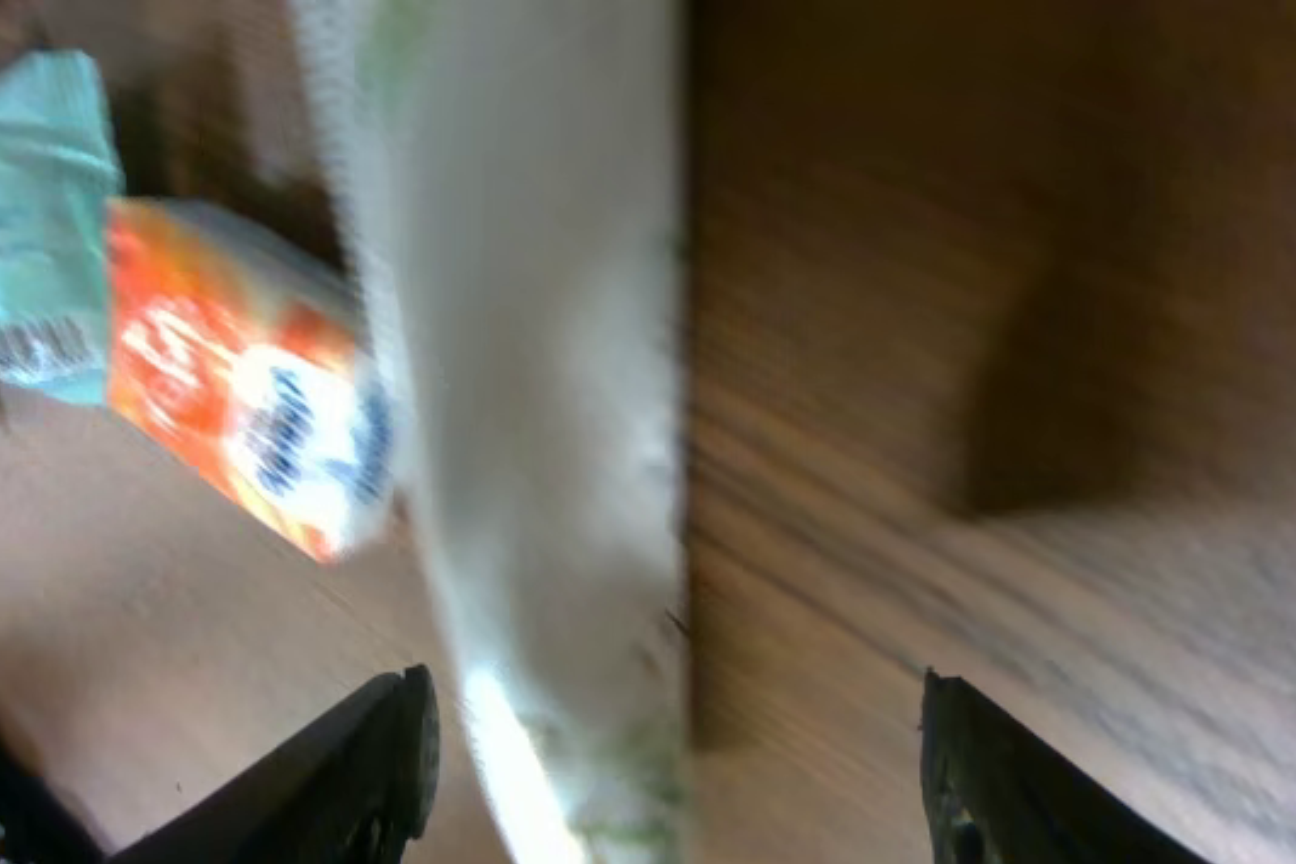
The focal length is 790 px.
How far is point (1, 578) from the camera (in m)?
0.34
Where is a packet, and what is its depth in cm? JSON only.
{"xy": [241, 367], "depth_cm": 15.1}
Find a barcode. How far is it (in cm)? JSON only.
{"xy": [42, 350], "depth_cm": 18.2}
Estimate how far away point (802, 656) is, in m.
0.14
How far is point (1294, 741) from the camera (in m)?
0.10
